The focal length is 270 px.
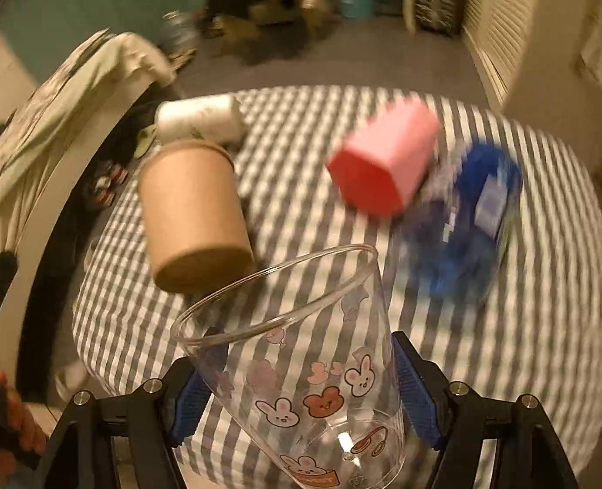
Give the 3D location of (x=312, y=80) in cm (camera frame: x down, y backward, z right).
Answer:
(-83.8, -118.4, 5.6)

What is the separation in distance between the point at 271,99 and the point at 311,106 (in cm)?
6.1

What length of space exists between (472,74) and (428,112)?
1.50 meters

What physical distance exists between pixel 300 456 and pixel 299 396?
0.103ft

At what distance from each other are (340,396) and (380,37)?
1994 mm

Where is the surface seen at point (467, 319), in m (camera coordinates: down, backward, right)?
(0.052, -0.161, 0.120)

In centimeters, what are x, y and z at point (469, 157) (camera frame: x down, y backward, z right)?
(-5.9, -14.6, 11.0)

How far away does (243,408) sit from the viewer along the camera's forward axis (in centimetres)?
7.1

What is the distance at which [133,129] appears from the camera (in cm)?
133.0

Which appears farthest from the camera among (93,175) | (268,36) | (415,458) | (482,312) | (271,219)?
(268,36)

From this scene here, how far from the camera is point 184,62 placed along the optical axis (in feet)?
5.43

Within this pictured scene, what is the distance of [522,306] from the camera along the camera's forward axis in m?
0.15

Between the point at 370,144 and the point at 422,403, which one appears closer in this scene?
the point at 422,403

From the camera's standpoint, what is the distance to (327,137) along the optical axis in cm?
25.9

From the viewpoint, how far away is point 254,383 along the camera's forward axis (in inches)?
2.64

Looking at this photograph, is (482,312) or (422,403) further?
(482,312)

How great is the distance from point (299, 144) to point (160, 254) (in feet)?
0.58

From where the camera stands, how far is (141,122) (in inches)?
50.25

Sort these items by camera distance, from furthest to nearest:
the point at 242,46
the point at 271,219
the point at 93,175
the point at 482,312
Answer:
the point at 242,46 → the point at 93,175 → the point at 271,219 → the point at 482,312

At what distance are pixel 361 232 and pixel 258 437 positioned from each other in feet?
0.54

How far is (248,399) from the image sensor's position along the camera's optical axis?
0.07 meters

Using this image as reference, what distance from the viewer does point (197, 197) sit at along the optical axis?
16.4 cm
